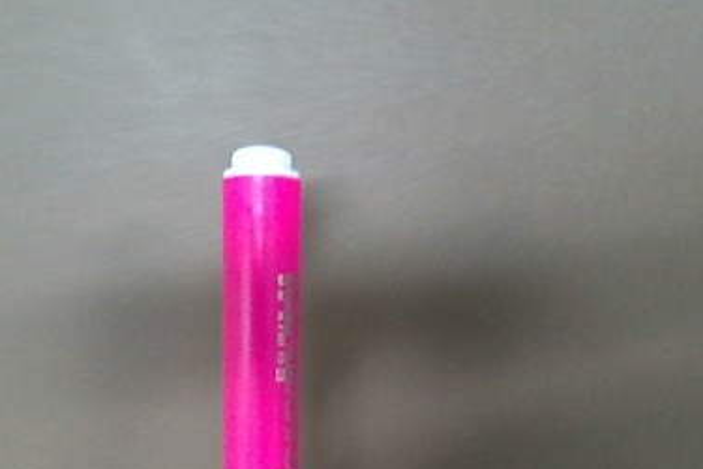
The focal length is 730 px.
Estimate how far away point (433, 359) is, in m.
0.187
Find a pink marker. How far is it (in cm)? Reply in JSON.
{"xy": [263, 186], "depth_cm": 12.5}
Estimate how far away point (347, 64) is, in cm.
17.3
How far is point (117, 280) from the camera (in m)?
0.183
